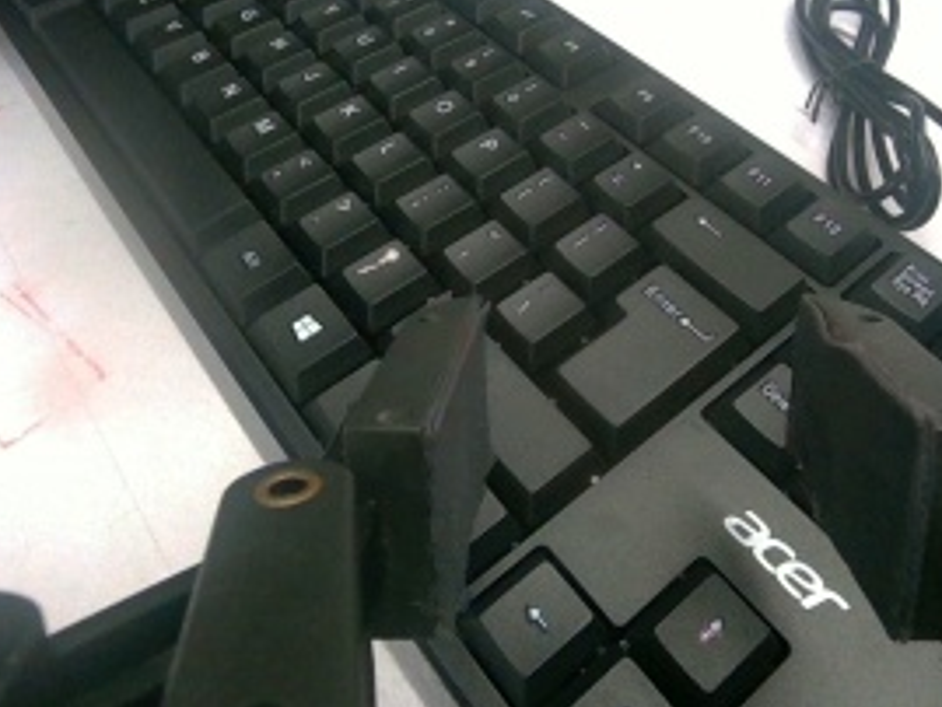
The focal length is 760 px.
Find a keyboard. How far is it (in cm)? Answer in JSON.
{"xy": [376, 141], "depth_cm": 18.5}
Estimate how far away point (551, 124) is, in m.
0.19
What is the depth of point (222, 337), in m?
0.15
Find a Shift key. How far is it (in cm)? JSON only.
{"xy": [670, 348], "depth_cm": 14.4}
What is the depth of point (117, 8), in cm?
21.8
